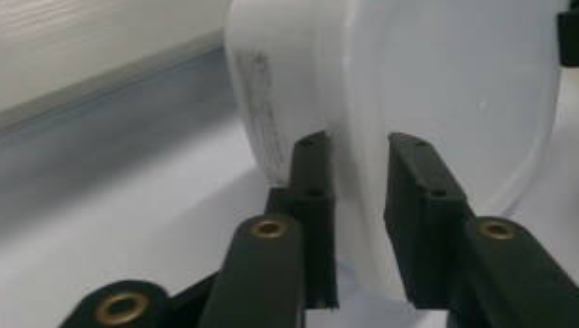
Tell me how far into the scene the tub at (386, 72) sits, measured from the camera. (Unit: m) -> Approx. 0.118 m.
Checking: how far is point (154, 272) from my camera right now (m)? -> Approx. 0.161 m.
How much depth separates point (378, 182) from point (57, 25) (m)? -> Approx. 0.086 m.
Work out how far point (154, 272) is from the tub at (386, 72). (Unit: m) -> Approx. 0.112 m.
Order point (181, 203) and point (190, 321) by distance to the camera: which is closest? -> Point (190, 321).
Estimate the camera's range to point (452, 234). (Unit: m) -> Approx. 0.077 m.
